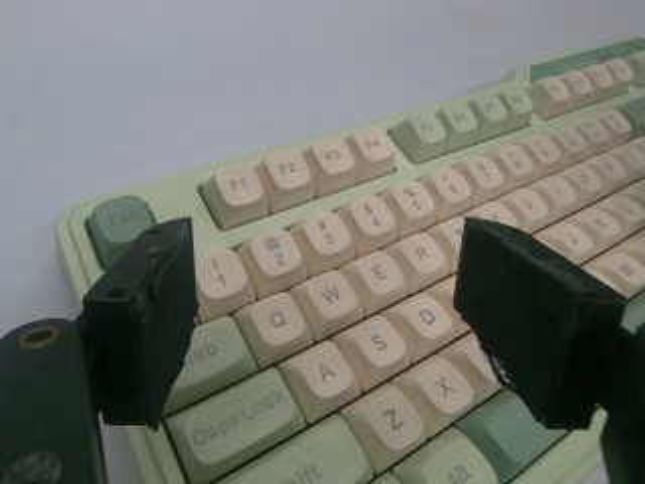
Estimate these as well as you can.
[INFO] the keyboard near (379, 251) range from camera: 15 cm
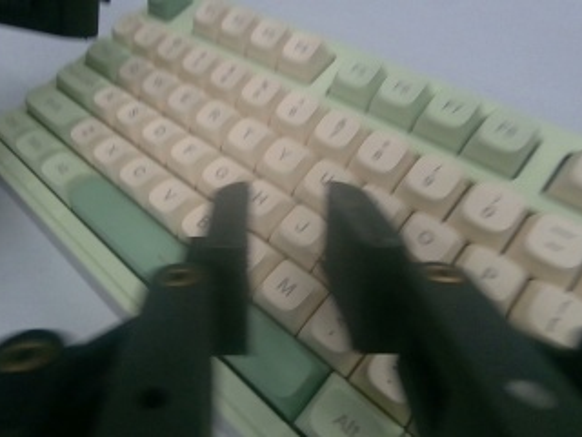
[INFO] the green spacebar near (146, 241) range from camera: 14 cm
